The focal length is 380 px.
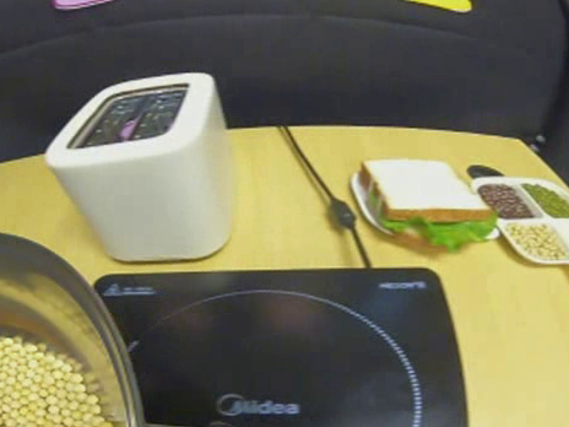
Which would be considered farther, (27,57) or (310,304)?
(27,57)

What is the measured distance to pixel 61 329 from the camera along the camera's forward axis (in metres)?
0.155

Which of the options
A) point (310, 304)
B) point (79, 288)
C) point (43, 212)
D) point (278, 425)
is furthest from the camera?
point (43, 212)

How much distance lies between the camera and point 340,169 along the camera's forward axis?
0.431 m

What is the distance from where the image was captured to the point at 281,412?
7.41 inches

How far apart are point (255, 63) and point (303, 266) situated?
1.285 feet

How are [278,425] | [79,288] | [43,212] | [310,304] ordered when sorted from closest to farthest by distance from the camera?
[79,288], [278,425], [310,304], [43,212]

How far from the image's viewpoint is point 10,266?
0.488 feet

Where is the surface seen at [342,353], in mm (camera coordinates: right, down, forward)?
(41, 99, 224)

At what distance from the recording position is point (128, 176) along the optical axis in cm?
24.5

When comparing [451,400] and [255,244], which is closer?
[451,400]

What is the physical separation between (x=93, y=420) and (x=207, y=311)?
126 millimetres

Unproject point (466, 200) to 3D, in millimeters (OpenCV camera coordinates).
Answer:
(176, -28, 319)

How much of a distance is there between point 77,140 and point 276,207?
205mm

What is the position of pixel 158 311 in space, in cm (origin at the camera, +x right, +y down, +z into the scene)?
(-9.0, 7.8, 24.8)

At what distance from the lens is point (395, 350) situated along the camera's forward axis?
0.227m

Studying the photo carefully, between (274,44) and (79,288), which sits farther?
(274,44)

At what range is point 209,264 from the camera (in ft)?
1.075

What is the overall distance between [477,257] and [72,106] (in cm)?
64.3

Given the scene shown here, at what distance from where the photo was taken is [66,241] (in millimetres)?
378

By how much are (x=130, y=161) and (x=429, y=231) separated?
0.249m

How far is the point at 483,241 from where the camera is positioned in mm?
340

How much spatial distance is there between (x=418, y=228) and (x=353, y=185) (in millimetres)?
98
